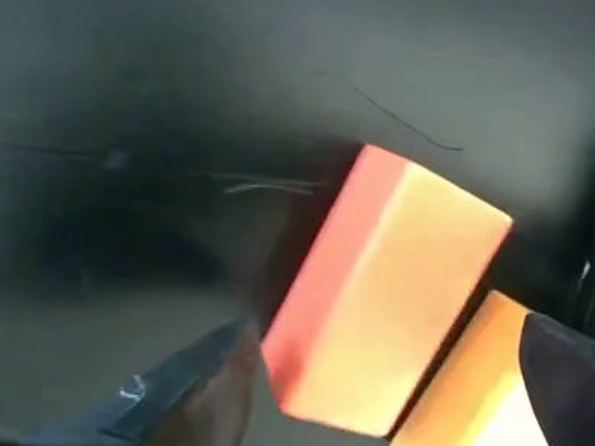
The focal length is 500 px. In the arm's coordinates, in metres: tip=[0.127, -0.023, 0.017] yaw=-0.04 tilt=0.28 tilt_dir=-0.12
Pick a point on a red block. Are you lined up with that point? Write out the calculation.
Red block: at (333, 299)
Going straight down, the gripper lands at: (391, 331)
Gap right in the image: about -0.012 m
Gap up in the image: about 0.010 m
Image right, in the arm's axes = (cos(yaw), sin(yaw)) = (cos(-0.04), sin(-0.04)) = (0.999, -0.040)
Image up, in the arm's axes = (-sin(yaw), cos(yaw)) = (0.040, 0.999)
Move = gap right * image right + gap up * image up = -0.012 * (0.999, -0.040) + 0.010 * (0.040, 0.999) = (-0.012, 0.010) m
Target = tip + move = (0.127, -0.023) + (-0.012, 0.010) = (0.115, -0.013) m
Distance to move = sqrt((-0.012)^2 + 0.010^2) = 0.016 m
Lined up (within 0.02 m)? 0.016 < 0.02, so yes
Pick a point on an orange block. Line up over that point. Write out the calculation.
Orange block: at (469, 412)
Going straight down, the gripper lands at: (391, 331)
Gap right in the image: about 0.024 m
Gap up in the image: about -0.030 m
Image right, in the arm's axes = (cos(yaw), sin(yaw)) = (cos(-0.04), sin(-0.04)) = (0.999, -0.040)
Image up, in the arm's axes = (-sin(yaw), cos(yaw)) = (0.040, 0.999)
Move = gap right * image right + gap up * image up = 0.024 * (0.999, -0.040) + (-0.030) * (0.040, 0.999) = (0.023, -0.031) m
Target = tip + move = (0.127, -0.023) + (0.023, -0.031) = (0.150, -0.054) m
Distance to move = sqrt(0.023^2 + (-0.031)^2) = 0.039 m
Lined up before moving (within 0.02 m)? 0.039 >= 0.02, so no
